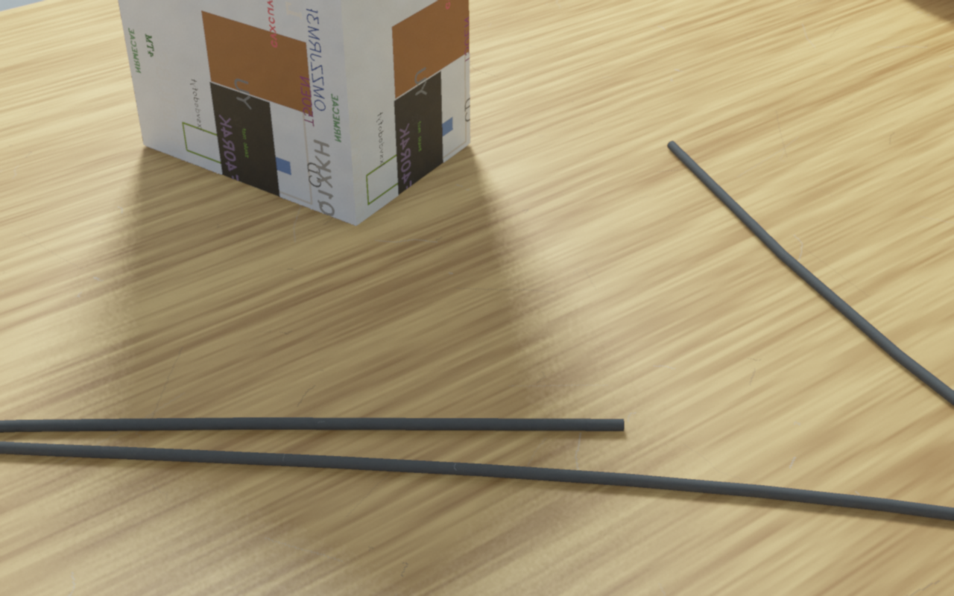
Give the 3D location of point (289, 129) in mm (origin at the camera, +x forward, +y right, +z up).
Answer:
(384, -55, 50)

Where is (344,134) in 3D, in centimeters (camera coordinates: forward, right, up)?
(37.2, -3.8, 4.7)

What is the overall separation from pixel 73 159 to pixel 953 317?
0.900 ft

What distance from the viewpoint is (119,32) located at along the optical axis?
1.650ft

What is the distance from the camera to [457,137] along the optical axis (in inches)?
16.58

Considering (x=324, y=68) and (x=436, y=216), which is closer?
(x=324, y=68)

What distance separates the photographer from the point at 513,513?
293mm

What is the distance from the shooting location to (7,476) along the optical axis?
0.995ft

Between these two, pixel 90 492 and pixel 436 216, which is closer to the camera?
pixel 90 492

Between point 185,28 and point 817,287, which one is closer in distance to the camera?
point 817,287

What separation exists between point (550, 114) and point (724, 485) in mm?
187

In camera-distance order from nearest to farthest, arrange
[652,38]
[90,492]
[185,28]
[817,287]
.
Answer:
[90,492], [817,287], [185,28], [652,38]

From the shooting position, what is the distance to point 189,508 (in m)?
0.295

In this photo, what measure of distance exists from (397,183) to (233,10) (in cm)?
7.1

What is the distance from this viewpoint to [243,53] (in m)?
0.379

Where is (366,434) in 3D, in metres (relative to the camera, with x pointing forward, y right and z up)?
(0.315, -0.027, -0.033)

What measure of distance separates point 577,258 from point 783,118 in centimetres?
11.3

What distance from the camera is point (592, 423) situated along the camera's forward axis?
12.33 inches

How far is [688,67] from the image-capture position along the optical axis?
0.476m

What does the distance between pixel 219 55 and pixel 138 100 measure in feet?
0.155

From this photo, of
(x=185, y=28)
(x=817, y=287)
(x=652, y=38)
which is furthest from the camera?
(x=652, y=38)

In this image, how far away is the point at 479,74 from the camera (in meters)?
0.472

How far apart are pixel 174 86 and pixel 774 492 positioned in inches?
8.82
